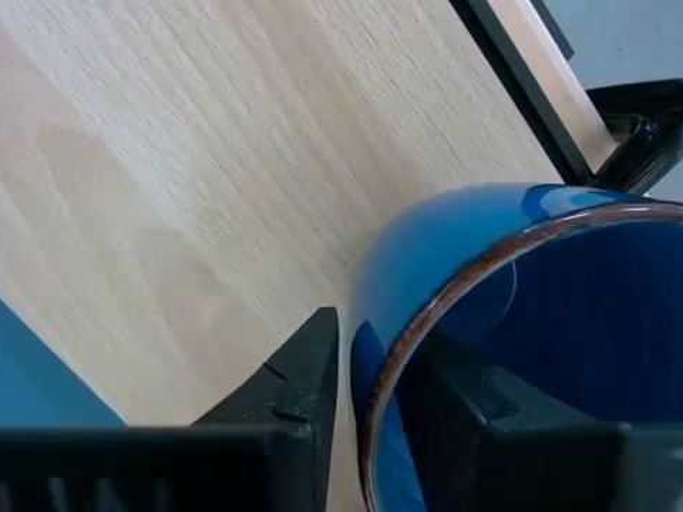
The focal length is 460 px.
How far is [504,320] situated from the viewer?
0.563 ft

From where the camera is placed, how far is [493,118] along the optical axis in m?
0.168

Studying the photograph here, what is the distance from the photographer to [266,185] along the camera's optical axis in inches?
6.61

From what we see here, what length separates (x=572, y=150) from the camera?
0.189m

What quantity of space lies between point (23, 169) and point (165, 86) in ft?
0.195

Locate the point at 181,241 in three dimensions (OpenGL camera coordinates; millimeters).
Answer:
(-60, 6, -170)

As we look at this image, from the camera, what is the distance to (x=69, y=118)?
0.516 ft

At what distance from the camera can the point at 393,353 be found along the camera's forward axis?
78mm

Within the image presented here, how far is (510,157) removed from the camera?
172 mm

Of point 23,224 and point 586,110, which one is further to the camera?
point 586,110

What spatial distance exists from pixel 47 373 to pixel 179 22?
0.181m

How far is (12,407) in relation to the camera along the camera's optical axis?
0.750 ft

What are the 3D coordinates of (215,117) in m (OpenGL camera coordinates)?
(-0.044, 0.049, -0.161)

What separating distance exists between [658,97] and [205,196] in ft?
0.608

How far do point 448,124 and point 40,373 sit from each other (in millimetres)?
224

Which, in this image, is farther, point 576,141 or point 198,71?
point 576,141

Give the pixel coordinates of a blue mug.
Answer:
(561, 327)

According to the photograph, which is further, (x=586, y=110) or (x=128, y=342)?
(x=586, y=110)
